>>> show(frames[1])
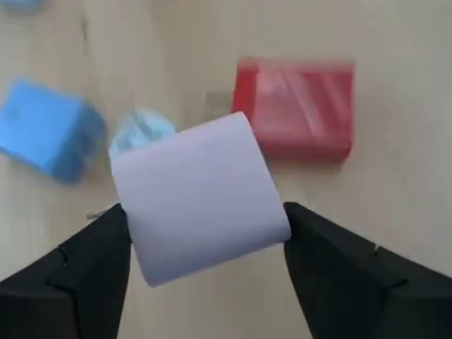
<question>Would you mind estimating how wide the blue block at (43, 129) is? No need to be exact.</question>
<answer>6 cm</answer>
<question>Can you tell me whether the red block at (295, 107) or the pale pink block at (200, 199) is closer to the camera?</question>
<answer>the pale pink block</answer>
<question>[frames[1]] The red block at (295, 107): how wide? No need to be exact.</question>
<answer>5 cm</answer>
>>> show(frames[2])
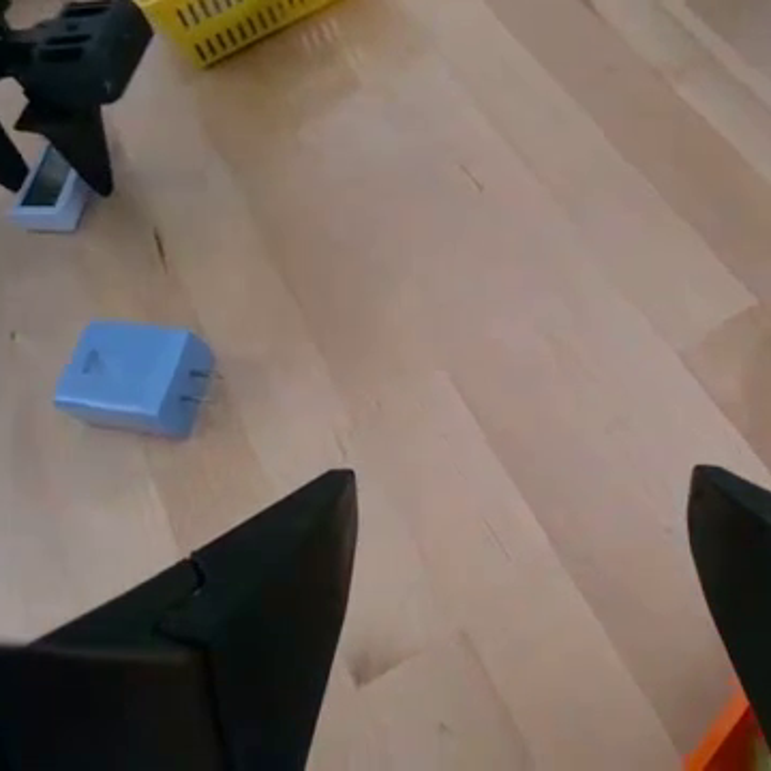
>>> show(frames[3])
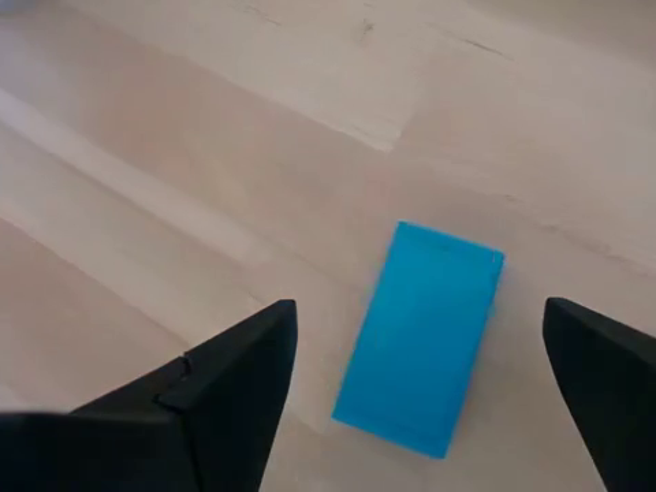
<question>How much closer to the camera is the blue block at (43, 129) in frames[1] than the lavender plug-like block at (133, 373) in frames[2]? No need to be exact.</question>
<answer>12 cm</answer>
